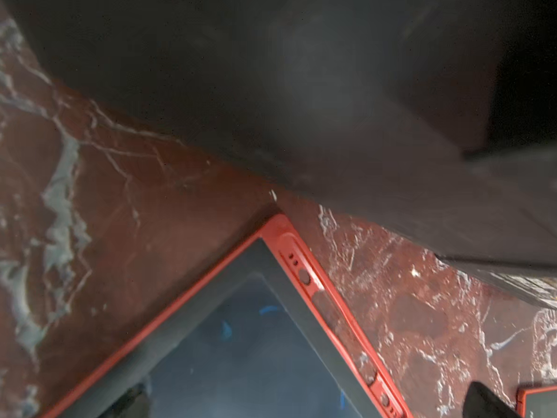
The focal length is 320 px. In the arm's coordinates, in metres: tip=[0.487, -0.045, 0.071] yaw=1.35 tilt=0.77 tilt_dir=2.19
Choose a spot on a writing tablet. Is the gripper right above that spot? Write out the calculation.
Writing tablet: at (246, 400)
Spot straight below the gripper: (248, 353)
Gap right in the picture ≈ 0.000 m
Gap up in the picture ≈ -0.018 m
Picture right, in the arm's axes = (cos(yaw), sin(yaw)) = (cos(1.35), sin(1.35)) = (0.219, 0.976)
Picture up, in the arm's axes = (-sin(yaw), cos(yaw)) = (-0.976, 0.219)
Move = gap right * picture right + gap up * picture up = 0.000 * (0.219, 0.976) + (-0.018) * (-0.976, 0.219) = (0.018, -0.004) m
Goal = tip + move = (0.487, -0.045) + (0.018, -0.004) = (0.505, -0.049) m
Length of the move = sqrt(0.018^2 + (-0.004)^2) = 0.018 m
Lined up (within 0.02 m)? 0.018 < 0.02, so yes
